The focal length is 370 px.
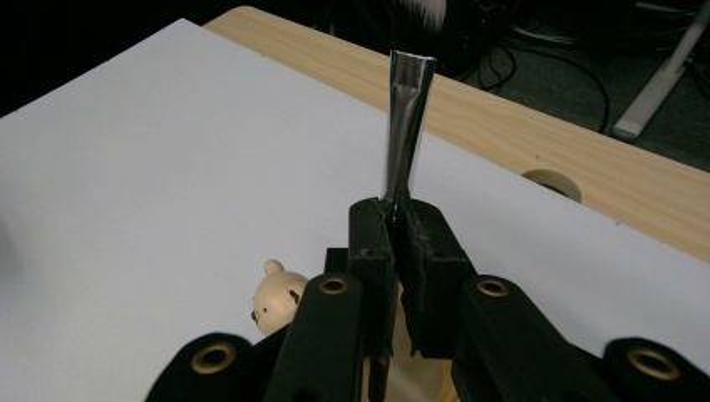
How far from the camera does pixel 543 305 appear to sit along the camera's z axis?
0.715 ft

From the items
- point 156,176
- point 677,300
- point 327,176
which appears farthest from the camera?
point 156,176

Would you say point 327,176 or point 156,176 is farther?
point 156,176

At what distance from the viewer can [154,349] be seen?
23.9 cm

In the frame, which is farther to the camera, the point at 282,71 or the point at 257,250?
the point at 282,71

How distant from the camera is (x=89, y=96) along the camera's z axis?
0.45 m

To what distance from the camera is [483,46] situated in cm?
144.1

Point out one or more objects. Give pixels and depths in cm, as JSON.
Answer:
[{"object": "brush", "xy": [407, 126], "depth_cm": 8.7}]

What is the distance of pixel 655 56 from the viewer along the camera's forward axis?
4.398 ft

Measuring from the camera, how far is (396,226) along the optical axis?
9.8 cm

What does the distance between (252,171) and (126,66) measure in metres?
0.30

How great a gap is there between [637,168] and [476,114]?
0.14m

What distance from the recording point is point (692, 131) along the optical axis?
113.2cm

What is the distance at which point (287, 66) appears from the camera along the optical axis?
444 millimetres

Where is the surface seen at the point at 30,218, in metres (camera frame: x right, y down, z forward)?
(-0.300, 0.017, 0.335)

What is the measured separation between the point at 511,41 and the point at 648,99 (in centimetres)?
57.4

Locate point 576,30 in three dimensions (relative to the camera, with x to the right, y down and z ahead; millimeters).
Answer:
(893, -682, 1450)

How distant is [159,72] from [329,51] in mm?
214
